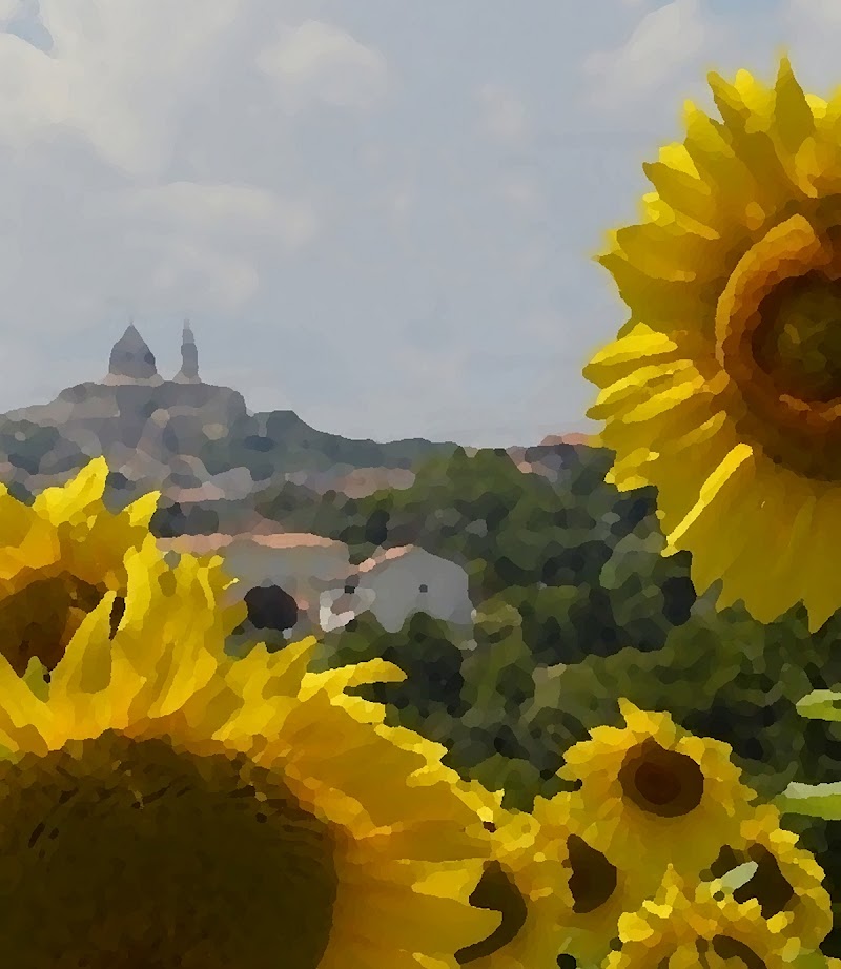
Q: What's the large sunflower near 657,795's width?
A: 0.8 ft
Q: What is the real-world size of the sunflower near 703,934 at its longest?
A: 0.8 ft
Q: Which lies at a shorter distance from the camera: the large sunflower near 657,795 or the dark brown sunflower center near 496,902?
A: the dark brown sunflower center
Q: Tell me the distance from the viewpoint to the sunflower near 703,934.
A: 6.6 ft
